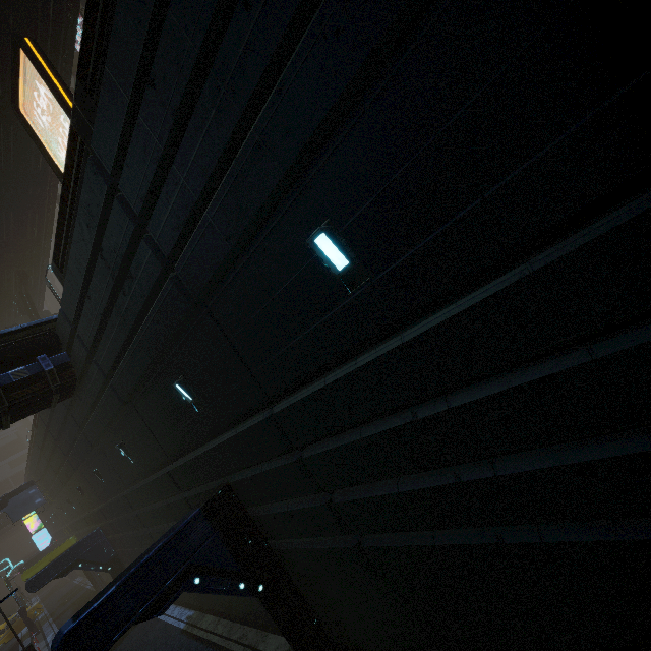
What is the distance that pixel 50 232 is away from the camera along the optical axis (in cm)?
2338

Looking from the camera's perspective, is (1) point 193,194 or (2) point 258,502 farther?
(2) point 258,502

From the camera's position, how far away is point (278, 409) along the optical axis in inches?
226

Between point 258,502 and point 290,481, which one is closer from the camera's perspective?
point 290,481

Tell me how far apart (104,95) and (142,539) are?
16831 millimetres

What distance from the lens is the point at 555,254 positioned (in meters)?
2.80

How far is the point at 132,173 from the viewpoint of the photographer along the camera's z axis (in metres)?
5.63

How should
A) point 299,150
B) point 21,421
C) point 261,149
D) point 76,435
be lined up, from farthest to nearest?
point 21,421
point 76,435
point 261,149
point 299,150

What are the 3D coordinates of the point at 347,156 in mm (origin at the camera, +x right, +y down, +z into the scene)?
(248, -1920, 3689)

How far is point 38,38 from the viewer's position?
1329 centimetres

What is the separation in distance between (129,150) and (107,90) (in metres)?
0.90

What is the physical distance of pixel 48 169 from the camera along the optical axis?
1850 cm

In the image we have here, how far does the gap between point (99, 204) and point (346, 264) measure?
5.72 metres

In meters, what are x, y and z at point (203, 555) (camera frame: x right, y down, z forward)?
(-2.53, 4.80, 6.78)

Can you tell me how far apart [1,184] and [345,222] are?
23.2m

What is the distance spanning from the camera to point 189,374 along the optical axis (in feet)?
24.4

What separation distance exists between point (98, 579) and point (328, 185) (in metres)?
37.1

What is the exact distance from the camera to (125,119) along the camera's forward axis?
5258 mm

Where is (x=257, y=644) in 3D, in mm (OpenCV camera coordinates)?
(-2046, 9644, 9844)

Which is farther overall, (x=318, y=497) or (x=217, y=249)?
(x=318, y=497)

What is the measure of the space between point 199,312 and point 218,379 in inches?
58.6

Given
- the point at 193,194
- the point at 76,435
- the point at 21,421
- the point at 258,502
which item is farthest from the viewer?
the point at 21,421

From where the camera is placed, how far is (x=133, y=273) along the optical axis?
22.3ft
